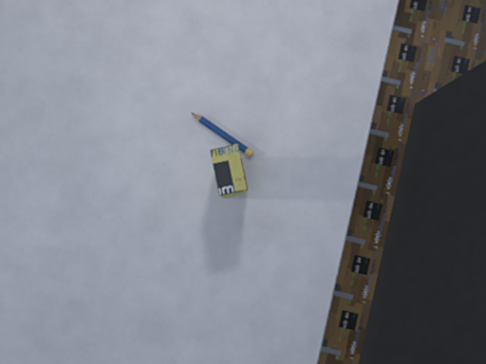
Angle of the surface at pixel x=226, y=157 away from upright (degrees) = 90
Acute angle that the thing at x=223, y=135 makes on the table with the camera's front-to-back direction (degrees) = 55
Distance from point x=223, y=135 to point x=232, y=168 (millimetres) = 115
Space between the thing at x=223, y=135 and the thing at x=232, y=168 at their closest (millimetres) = 7
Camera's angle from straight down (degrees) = 4
